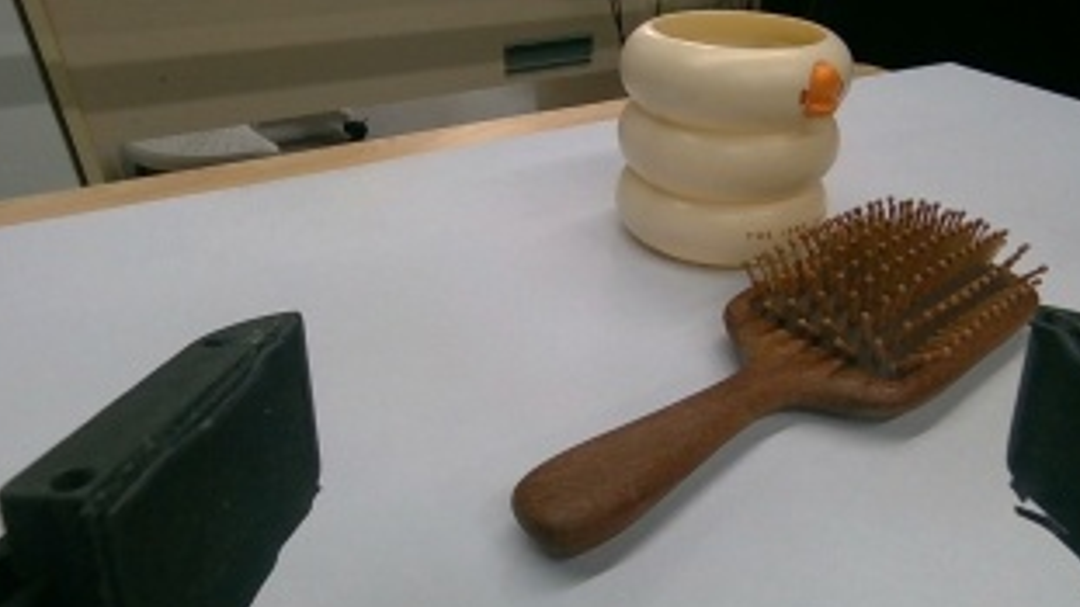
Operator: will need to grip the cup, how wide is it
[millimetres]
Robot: 97 millimeters
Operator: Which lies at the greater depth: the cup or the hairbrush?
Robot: the cup
